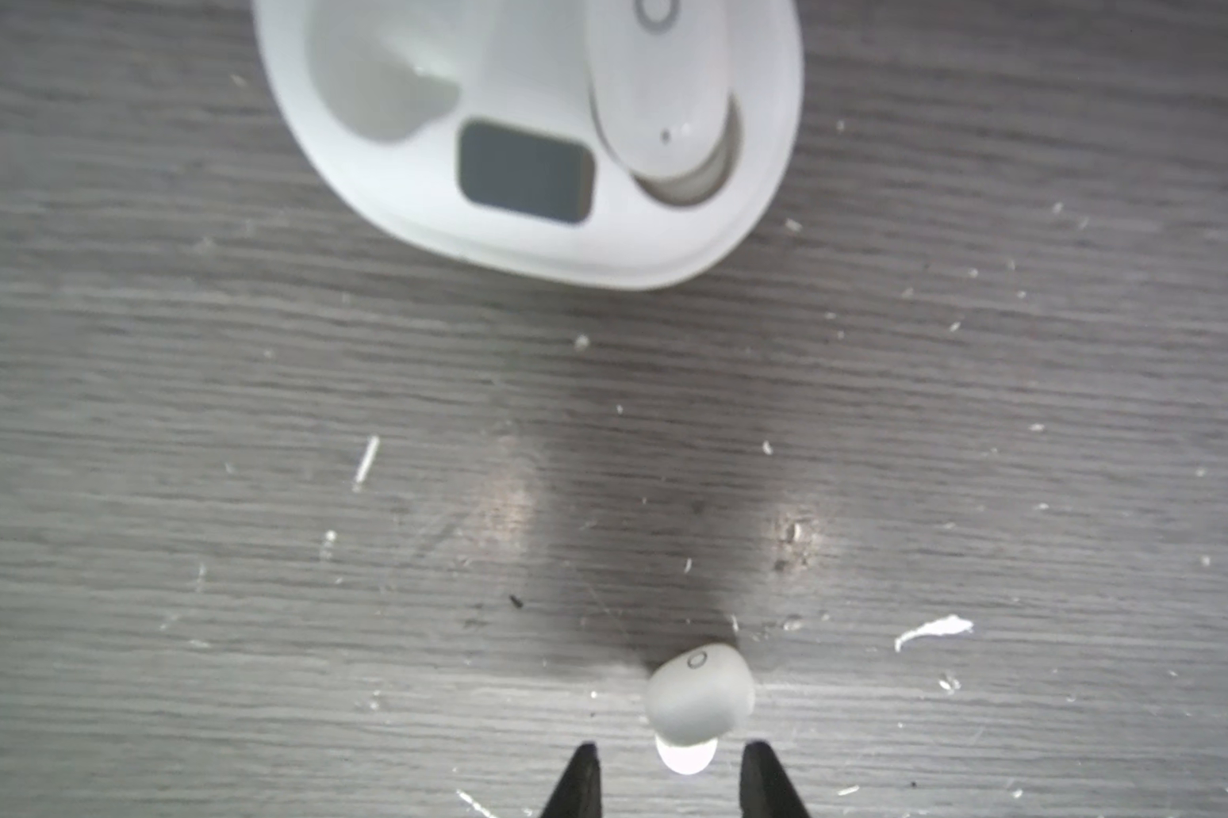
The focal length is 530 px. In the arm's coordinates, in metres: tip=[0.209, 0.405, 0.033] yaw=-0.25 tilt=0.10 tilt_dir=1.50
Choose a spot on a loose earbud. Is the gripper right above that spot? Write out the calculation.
Loose earbud: at (700, 696)
Spot straight below the gripper: (670, 721)
Gap right in the picture ≈ 0.005 m
Gap up in the picture ≈ 0.004 m
Picture right, in the arm's axes = (cos(yaw), sin(yaw)) = (cos(-0.25), sin(-0.25)) = (0.969, -0.247)
Picture up, in the arm's axes = (-sin(yaw), cos(yaw)) = (0.247, 0.969)
Move = gap right · picture right + gap up · picture up = 0.005 · (0.969, -0.247) + 0.004 · (0.247, 0.969) = (0.006, 0.003) m
Goal = tip + move = (0.209, 0.405) + (0.006, 0.003) = (0.215, 0.408) m
Length of the move = √(0.006² + 0.003²) = 0.007 m
Lined up (within 0.02 m)? 0.007 < 0.02, so yes
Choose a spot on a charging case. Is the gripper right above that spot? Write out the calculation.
Charging case: at (525, 193)
Spot straight below the gripper: (670, 721)
Gap right in the picture ≈ -0.017 m
Gap up in the picture ≈ 0.087 m
Picture right, in the arm's axes = (cos(yaw), sin(yaw)) = (cos(-0.25), sin(-0.25)) = (0.969, -0.247)
Picture up, in the arm's axes = (-sin(yaw), cos(yaw)) = (0.247, 0.969)
Move = gap right · picture right + gap up · picture up = -0.017 · (0.969, -0.247) + 0.087 · (0.247, 0.969) = (0.005, 0.089) m
Goal = tip + move = (0.209, 0.405) + (0.005, 0.089) = (0.214, 0.494) m
Length of the move = √(0.005² + 0.089²) = 0.089 m
Lined up (within 0.02 m)? 0.089 ≥ 0.02, so no
